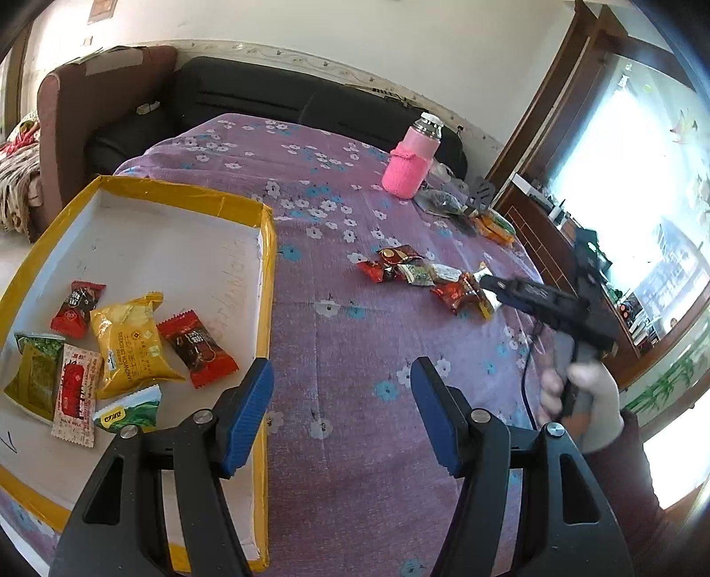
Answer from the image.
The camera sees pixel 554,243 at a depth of 94 centimetres.
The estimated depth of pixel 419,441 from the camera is 20 centimetres.
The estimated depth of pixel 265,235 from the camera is 25 centimetres.
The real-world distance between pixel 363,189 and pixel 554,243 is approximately 103 centimetres.
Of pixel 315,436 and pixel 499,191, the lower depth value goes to pixel 315,436.
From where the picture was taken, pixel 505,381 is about 29 centimetres away.
